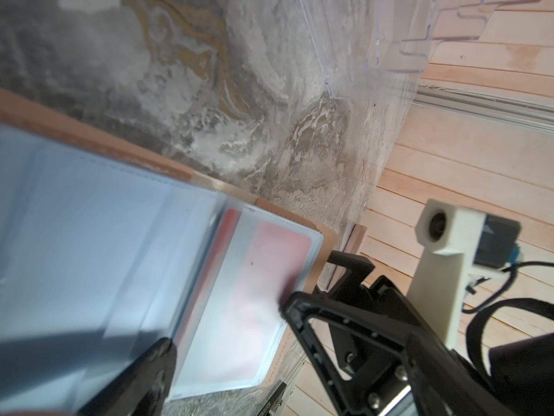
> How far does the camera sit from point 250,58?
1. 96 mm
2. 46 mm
1.
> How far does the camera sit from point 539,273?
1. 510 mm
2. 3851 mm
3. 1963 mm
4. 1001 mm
1.
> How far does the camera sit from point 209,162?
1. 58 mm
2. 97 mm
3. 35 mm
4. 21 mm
2.
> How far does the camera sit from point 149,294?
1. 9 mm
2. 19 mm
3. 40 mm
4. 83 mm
4.
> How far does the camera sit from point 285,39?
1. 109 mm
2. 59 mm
1.
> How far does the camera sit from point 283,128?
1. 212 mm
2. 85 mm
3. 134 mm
3.
